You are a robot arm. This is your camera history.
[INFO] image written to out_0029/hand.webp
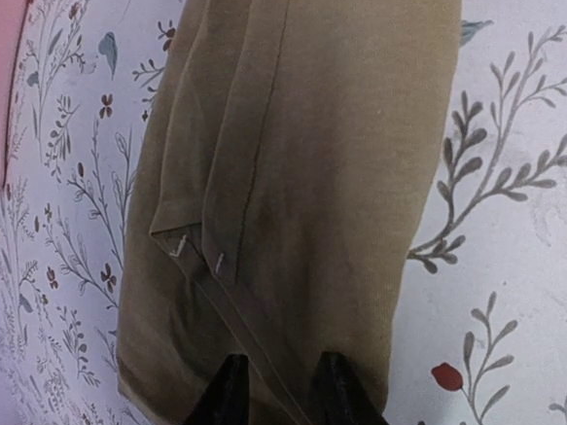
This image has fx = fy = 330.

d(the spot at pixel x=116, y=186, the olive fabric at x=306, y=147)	9.5 cm.
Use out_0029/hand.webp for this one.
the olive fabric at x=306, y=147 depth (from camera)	8.6 cm.
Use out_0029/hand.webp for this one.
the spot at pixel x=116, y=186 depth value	13.6 cm.
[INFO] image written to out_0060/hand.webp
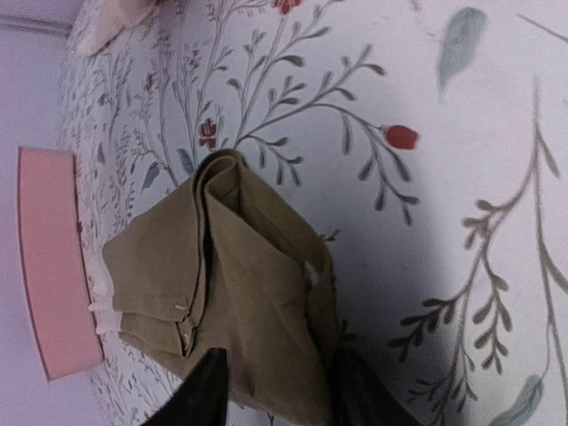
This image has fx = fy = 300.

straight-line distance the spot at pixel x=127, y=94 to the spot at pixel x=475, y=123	23.6 cm.
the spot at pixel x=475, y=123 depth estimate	6.7 cm.
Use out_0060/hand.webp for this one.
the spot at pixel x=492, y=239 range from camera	6.5 cm.
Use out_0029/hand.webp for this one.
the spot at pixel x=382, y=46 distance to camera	7.4 cm.
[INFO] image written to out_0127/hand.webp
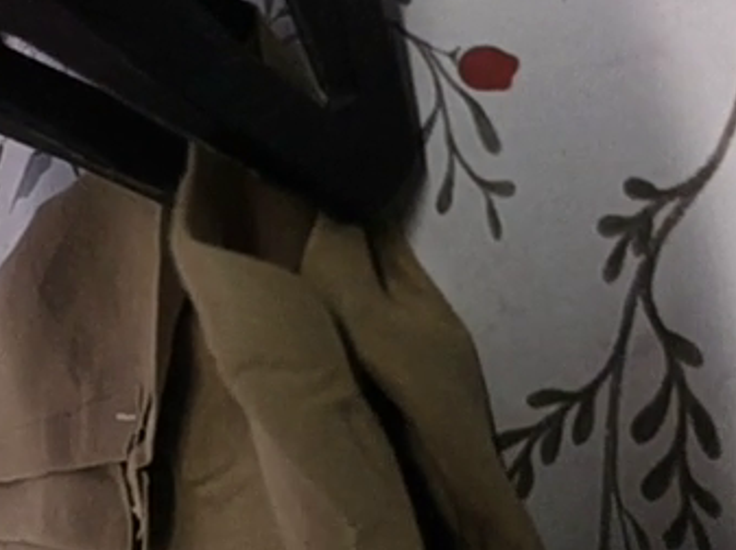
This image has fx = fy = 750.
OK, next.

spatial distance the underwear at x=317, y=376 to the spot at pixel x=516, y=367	2.8 cm.
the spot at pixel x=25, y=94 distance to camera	10.1 cm.
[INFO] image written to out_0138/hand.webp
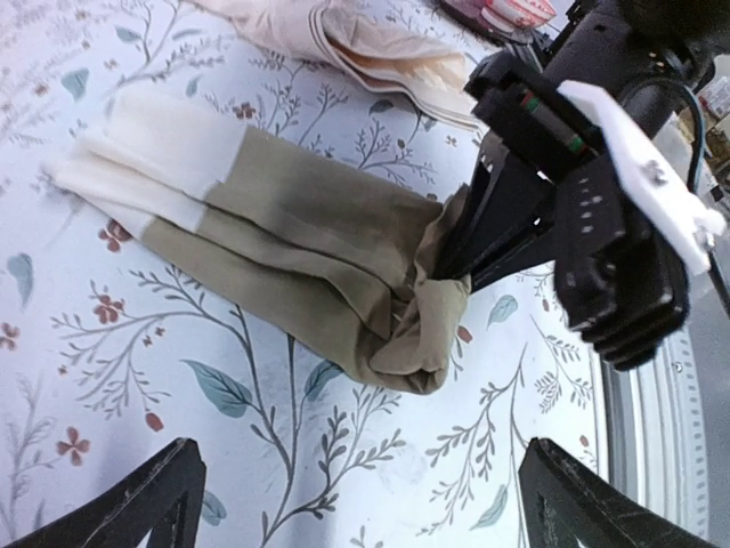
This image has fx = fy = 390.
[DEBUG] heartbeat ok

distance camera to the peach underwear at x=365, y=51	24.7 cm.
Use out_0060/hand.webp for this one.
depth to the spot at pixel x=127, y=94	21.0 cm.
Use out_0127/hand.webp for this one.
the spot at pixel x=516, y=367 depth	10.2 cm.
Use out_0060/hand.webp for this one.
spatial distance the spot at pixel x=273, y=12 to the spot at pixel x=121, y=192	17.6 cm.
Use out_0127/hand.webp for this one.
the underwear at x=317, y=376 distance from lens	9.6 cm.
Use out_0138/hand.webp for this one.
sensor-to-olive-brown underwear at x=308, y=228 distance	18.0 cm.
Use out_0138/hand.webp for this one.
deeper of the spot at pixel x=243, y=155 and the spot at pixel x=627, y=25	The spot at pixel x=243, y=155.
